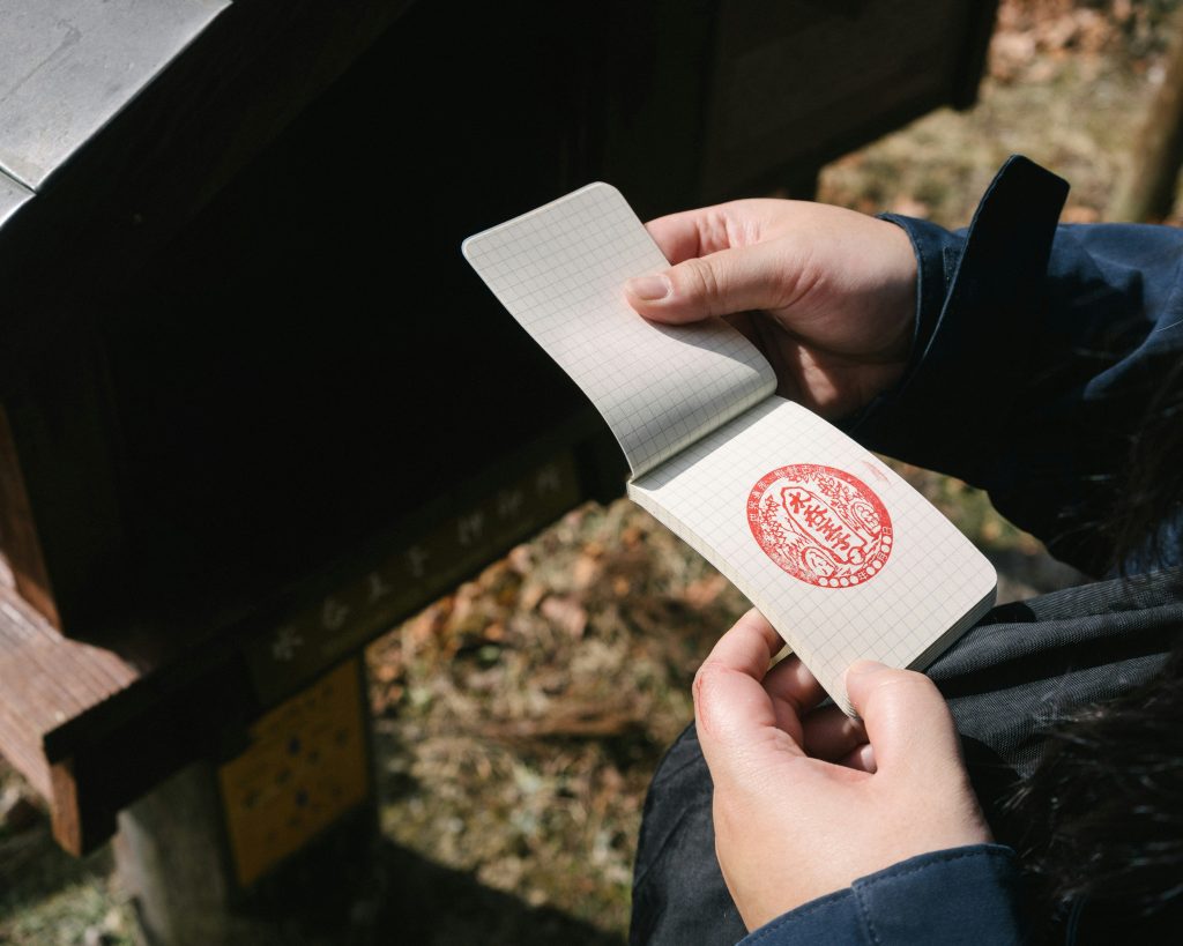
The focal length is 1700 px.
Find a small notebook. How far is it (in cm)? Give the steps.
Location: (738, 453)
Endpoints: (497, 226), (937, 652)
Size in pixels = √((937 - 497)² + (652 - 226)²) = 612 px
Physical size ≈ 22.5 cm
Distance from the camera = focal length · physical size / size in pixels = 1700 · 22.5 / 612 = 62.5 cm
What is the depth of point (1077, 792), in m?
0.509
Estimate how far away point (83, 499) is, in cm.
66.8
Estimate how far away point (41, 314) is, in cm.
56.5
